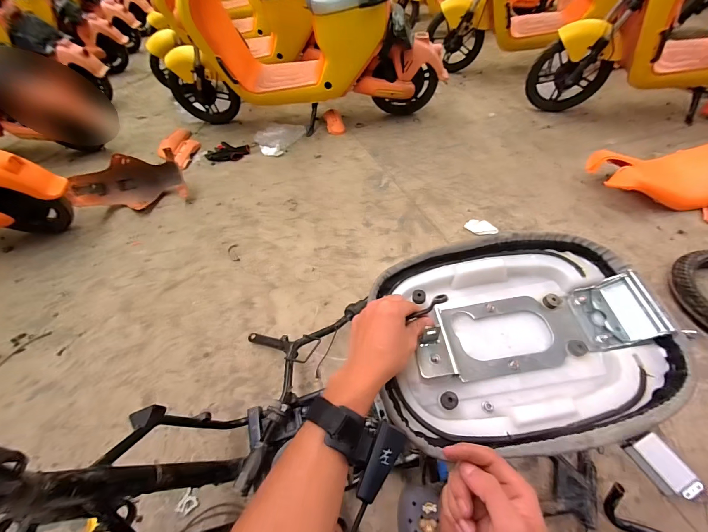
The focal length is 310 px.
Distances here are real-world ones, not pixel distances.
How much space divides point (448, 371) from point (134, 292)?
1.141 m

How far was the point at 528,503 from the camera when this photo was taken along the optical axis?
268 mm

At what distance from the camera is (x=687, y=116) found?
161.9 cm

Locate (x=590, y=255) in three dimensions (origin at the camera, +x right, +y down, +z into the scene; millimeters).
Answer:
(334, -14, 440)

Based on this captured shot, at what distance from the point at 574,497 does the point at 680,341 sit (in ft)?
1.548

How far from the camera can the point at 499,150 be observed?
60.04 inches

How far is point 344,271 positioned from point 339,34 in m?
1.131

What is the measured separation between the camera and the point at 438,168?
146.4 cm

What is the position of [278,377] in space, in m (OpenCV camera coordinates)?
(-0.208, 0.307, 0.860)

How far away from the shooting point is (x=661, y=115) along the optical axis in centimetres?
168.7

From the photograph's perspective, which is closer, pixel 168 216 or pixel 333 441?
pixel 333 441

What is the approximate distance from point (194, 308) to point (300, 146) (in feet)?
3.450

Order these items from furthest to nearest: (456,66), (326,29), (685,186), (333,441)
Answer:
(456,66) > (326,29) > (685,186) > (333,441)

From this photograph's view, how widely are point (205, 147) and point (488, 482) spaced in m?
1.900

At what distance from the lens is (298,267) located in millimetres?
1130

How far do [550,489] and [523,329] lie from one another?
501 millimetres

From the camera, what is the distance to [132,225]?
51.88 inches

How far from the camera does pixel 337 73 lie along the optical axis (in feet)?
5.175

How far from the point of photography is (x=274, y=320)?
99.2cm

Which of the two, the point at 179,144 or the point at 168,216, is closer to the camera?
the point at 168,216

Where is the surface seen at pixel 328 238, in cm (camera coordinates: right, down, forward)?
(-10.2, -11.0, 122.8)

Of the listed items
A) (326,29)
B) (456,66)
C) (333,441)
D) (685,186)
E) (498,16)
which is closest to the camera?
(333,441)

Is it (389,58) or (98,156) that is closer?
(389,58)
